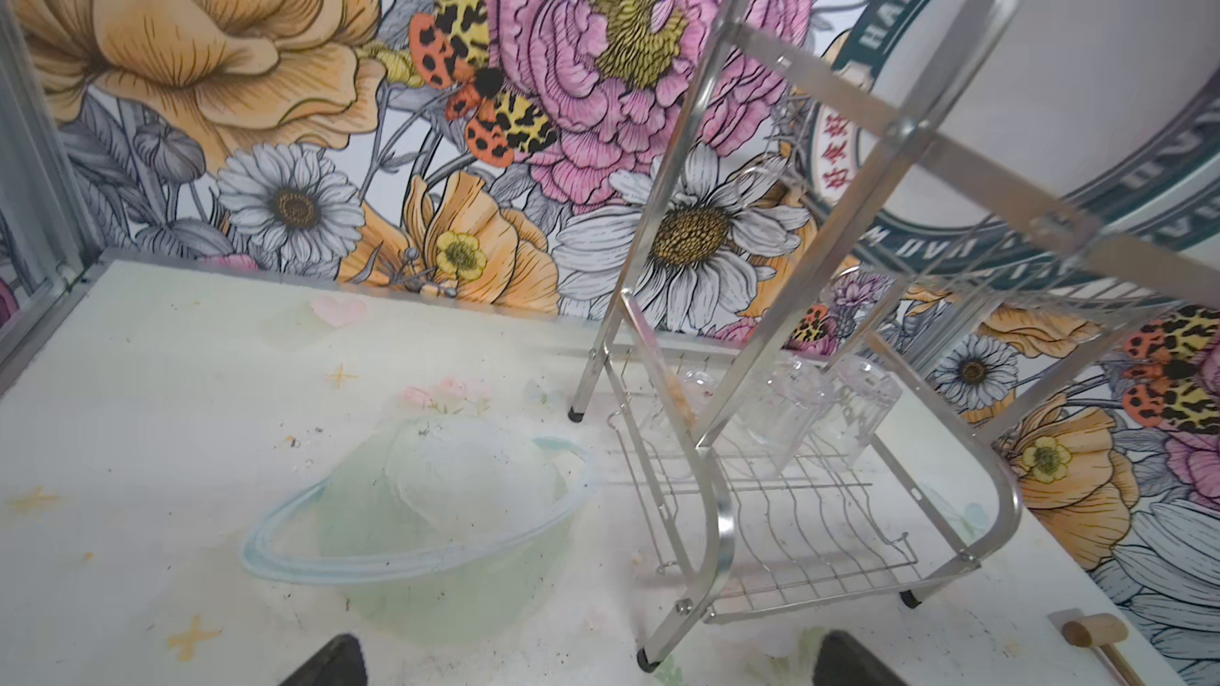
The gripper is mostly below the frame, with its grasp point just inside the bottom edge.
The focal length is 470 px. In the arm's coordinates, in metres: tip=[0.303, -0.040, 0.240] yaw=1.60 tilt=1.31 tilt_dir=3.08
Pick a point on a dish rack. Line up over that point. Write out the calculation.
Dish rack: at (1085, 248)
Spot straight below the gripper: below the image
Offset right in the image ~ 0.135 m
Offset up in the image ~ 0.097 m
Image right, in the arm's axes = (cos(yaw), sin(yaw)) = (cos(1.60), sin(1.60)) = (-0.029, 1.000)
Image up, in the arm's axes = (-sin(yaw), cos(yaw)) = (-1.000, -0.029)
Move = offset right * image right + offset up * image up = 0.135 * (-0.029, 1.000) + 0.097 * (-1.000, -0.029) = (-0.101, 0.132) m
Target = tip + move = (0.303, -0.040) + (-0.101, 0.132) = (0.202, 0.092) m
Distance to move = sqrt((-0.101)**2 + 0.132**2) = 0.166 m
Already lined up (within 0.02 m)? 0.166 >= 0.02, so no
